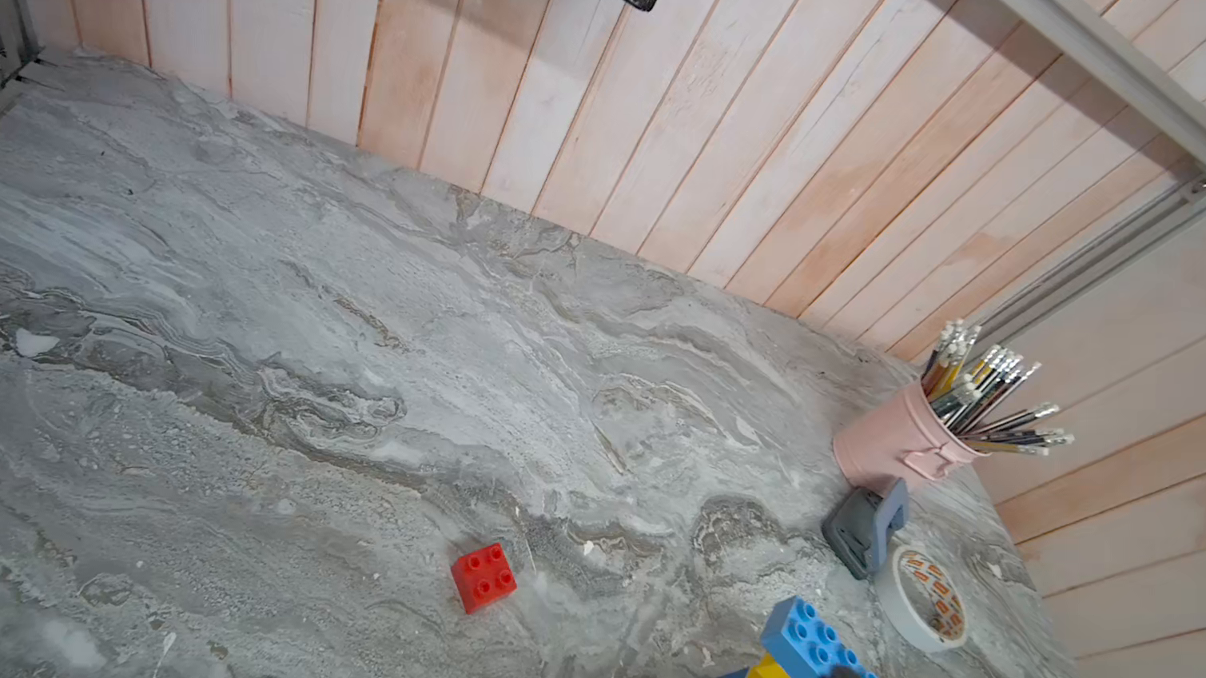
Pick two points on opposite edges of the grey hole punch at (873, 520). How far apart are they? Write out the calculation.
True size ≈ 9.9 cm
Opposite edges: (839, 557), (906, 486)
Size in the image = √((906 − 839)² + (557 − 486)²) = 98 px
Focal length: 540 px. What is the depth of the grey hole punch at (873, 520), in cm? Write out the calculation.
Depth = focal length × true size / size in the image = 540 × 9.9 / 98 = 54.6 cm
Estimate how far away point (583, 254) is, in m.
0.614
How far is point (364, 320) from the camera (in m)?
0.441
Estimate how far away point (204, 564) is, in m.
0.305
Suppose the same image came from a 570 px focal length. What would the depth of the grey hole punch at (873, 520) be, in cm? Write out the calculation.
Depth = focal length × true size / size in the image = 570 × 9.9 / 98 = 57.6 cm
